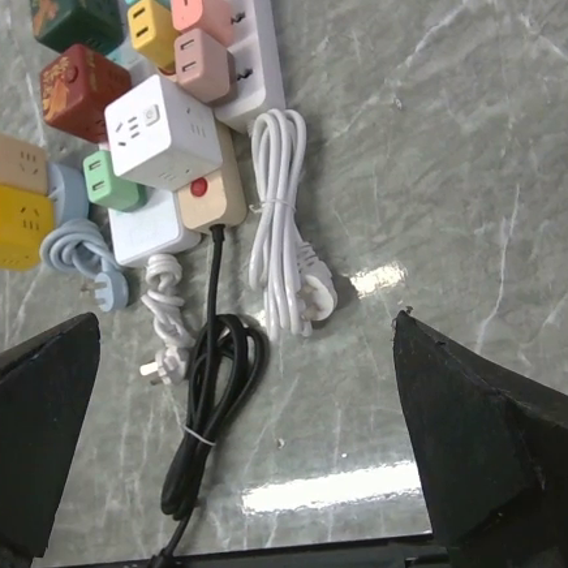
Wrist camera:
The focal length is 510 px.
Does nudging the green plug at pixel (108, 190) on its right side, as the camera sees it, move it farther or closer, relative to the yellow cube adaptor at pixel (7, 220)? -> Closer.
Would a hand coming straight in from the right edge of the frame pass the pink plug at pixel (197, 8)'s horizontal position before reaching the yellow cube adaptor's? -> Yes.
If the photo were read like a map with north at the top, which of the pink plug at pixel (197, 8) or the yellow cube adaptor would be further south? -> The yellow cube adaptor.
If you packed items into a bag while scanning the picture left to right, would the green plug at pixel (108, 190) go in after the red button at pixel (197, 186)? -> No.
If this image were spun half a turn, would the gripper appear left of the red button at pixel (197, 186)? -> Yes.
